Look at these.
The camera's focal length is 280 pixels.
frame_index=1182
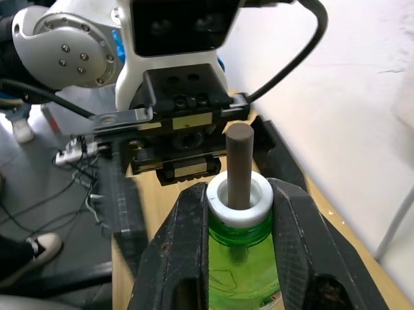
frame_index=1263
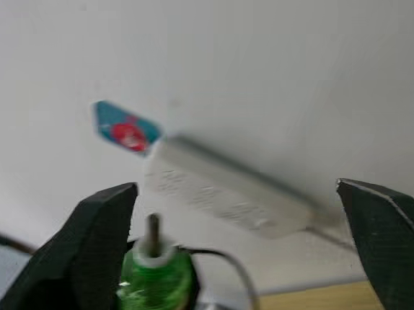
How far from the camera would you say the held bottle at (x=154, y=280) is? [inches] 5.6
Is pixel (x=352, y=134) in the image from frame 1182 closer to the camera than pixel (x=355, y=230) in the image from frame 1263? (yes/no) no
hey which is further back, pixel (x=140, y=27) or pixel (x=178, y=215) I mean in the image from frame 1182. pixel (x=140, y=27)
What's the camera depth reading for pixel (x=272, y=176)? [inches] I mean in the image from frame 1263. 11.4
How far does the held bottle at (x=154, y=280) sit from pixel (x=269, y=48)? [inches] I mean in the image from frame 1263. 6.1
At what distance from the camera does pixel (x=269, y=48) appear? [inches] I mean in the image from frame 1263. 7.1
